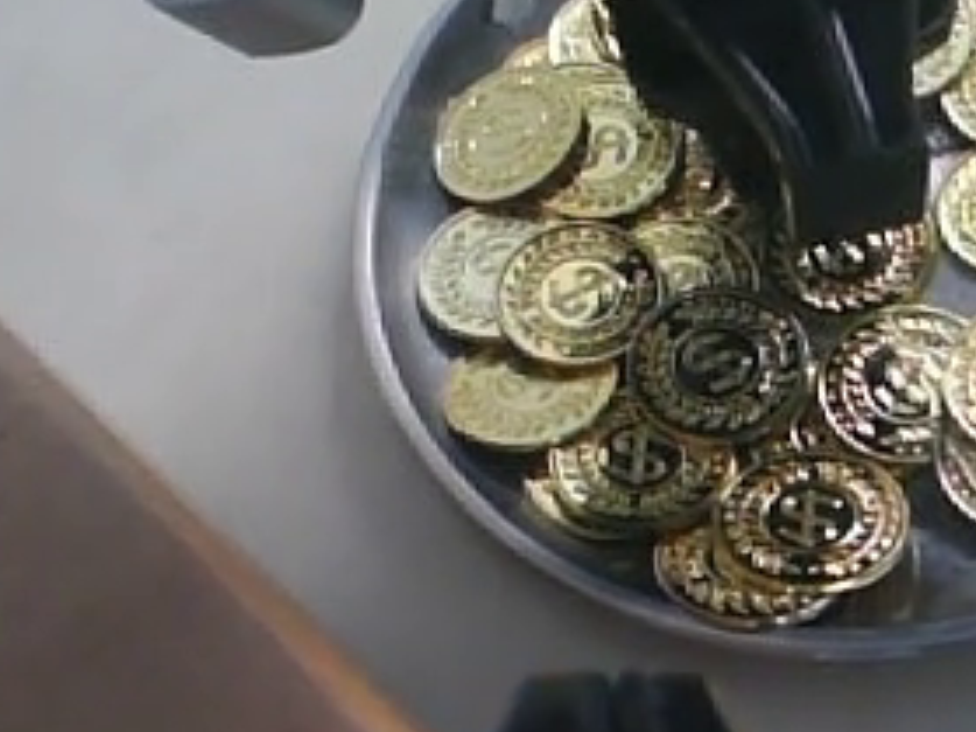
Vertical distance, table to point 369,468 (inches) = 0.0
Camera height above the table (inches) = 11.2
